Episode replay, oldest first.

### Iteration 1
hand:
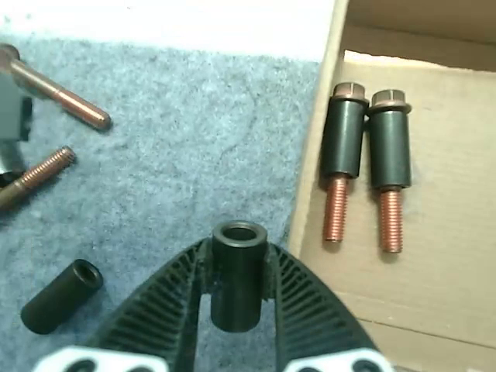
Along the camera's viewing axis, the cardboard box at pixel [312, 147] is 5.0 in out.

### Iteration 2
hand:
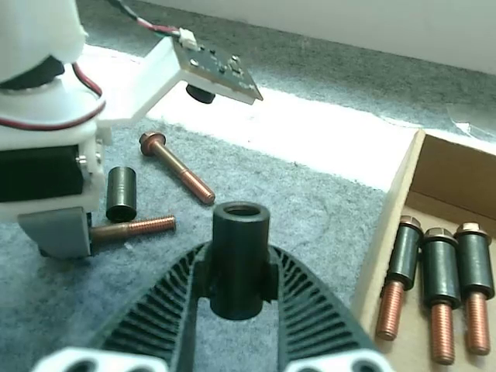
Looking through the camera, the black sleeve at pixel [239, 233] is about 4.4 in away.

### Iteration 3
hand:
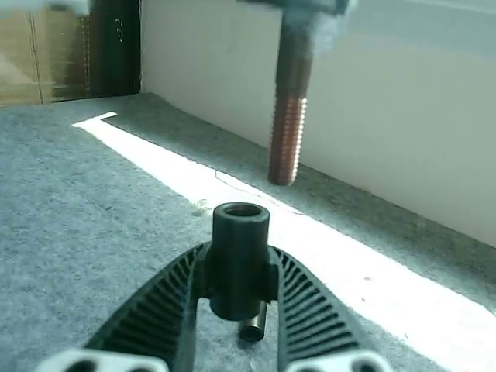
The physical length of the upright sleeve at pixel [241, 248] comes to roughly 1.5 in.
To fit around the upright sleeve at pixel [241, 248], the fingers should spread 0.8 in.
